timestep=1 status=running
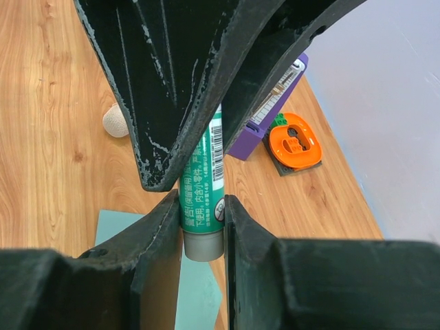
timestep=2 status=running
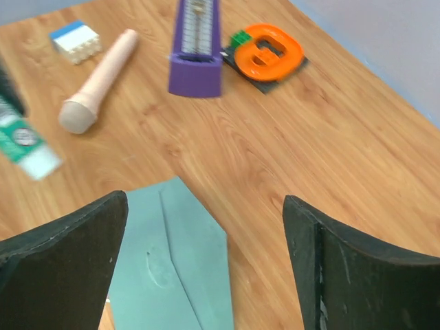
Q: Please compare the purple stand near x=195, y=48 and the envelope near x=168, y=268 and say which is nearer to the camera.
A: The envelope.
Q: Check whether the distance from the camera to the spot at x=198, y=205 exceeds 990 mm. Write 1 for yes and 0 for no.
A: 0
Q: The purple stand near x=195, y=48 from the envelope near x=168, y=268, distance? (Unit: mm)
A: 321 mm.
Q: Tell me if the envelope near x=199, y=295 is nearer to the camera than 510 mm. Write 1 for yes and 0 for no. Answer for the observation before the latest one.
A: 1
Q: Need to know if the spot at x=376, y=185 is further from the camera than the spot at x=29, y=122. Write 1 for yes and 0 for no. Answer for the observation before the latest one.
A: 1
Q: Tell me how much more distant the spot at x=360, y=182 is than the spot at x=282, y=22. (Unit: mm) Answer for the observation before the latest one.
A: 583 mm.
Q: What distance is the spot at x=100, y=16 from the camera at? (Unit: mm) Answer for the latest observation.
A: 589 mm.
